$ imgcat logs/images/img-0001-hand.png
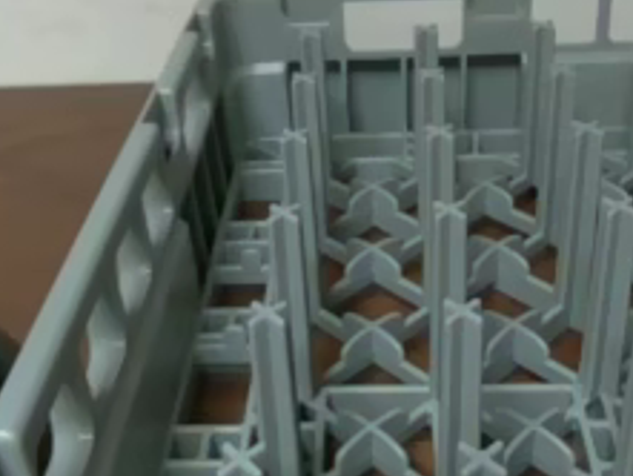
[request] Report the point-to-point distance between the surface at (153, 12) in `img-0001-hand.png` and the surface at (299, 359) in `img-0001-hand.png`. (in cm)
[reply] Approximately 34.7cm.
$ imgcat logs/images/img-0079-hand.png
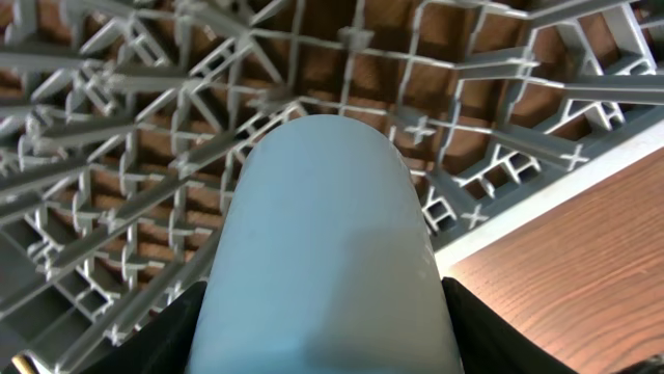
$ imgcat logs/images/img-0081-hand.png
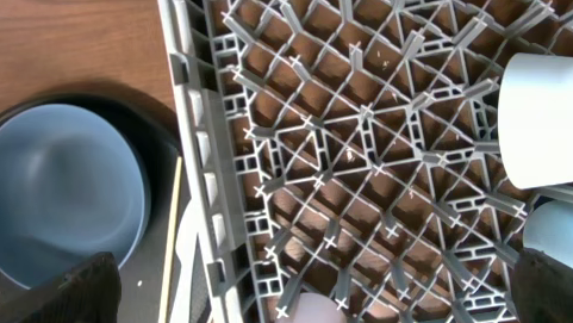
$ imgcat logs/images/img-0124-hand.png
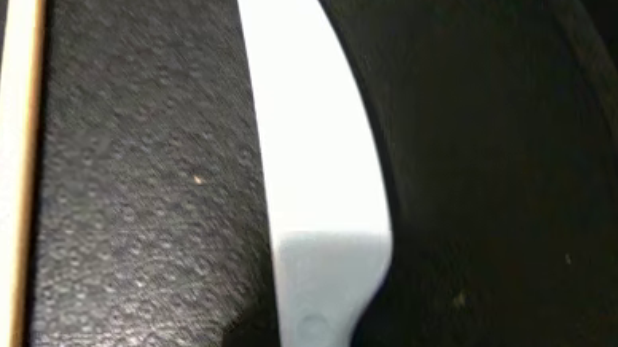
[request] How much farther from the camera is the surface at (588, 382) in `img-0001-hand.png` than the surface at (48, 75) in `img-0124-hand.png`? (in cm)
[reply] 21.4cm.
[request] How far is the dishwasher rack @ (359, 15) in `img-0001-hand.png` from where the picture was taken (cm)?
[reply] Approximately 48.9cm.
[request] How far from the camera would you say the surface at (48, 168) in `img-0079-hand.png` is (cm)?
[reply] Approximately 23.9cm.
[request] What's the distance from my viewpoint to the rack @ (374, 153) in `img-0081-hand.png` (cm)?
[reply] Approximately 39.3cm.
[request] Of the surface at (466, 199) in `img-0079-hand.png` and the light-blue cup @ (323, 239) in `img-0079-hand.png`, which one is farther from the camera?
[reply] The surface at (466, 199) in `img-0079-hand.png`.
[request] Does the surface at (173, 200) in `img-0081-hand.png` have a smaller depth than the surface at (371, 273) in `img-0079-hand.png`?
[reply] Nope.
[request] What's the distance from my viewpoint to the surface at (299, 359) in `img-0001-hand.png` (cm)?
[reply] Approximately 32.6cm.
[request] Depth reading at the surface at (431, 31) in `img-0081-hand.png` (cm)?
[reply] Approximately 37.2cm.
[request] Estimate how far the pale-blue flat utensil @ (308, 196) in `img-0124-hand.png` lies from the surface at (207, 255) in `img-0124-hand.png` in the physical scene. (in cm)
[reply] Approximately 2.4cm.
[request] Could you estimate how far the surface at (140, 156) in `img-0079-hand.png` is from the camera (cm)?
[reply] Approximately 25.6cm.
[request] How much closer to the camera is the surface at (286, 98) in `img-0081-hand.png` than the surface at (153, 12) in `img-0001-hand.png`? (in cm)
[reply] 18.2cm.
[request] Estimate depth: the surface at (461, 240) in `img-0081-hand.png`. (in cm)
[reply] Approximately 37.8cm.
